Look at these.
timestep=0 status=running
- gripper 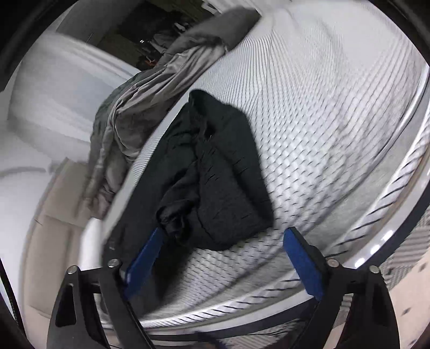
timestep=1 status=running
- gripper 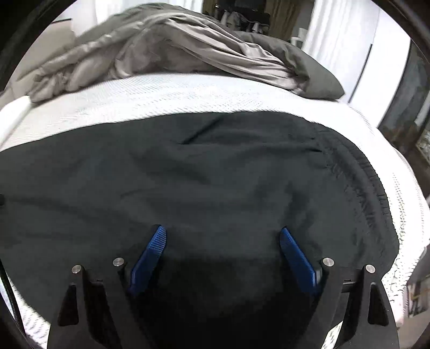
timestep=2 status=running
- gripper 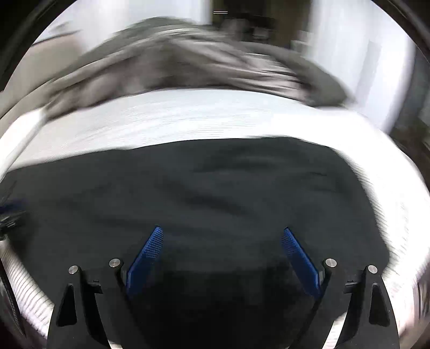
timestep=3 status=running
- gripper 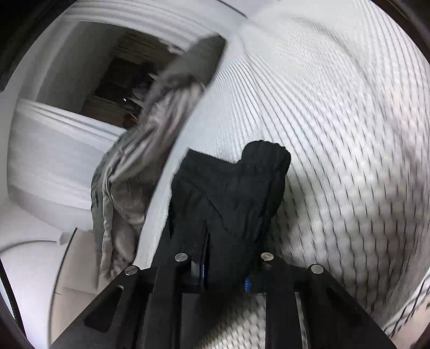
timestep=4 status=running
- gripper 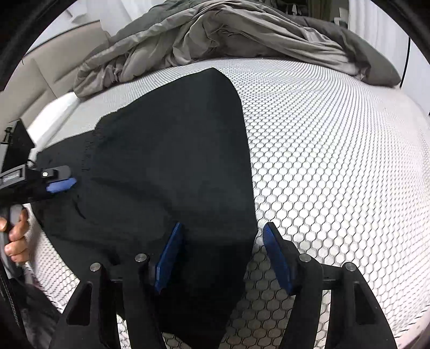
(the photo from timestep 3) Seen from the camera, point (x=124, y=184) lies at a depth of 28 in.
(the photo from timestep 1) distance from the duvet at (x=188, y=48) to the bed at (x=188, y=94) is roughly 10 in
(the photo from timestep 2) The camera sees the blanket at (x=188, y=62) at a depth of 19 in.
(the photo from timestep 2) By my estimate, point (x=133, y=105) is 19 in from the camera.
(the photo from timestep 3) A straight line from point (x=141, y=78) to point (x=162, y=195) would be 133 in long.
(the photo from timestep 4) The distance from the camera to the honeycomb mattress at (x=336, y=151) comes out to 8 in.
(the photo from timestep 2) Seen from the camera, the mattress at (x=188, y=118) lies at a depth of 16 in.
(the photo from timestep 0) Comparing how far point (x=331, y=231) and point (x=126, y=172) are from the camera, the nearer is point (x=331, y=231).
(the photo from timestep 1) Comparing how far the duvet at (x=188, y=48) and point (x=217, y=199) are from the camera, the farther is the duvet at (x=188, y=48).
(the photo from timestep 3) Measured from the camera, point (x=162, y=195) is 24 in away.
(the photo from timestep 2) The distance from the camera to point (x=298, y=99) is 22 in.
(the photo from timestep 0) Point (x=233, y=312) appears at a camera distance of 6 in.
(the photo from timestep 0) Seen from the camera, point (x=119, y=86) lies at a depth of 29 in.
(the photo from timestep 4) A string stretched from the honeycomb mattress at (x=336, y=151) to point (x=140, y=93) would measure 21 in.
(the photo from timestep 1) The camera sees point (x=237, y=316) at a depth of 3 in.
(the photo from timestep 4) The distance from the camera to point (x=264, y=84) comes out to 13 in.
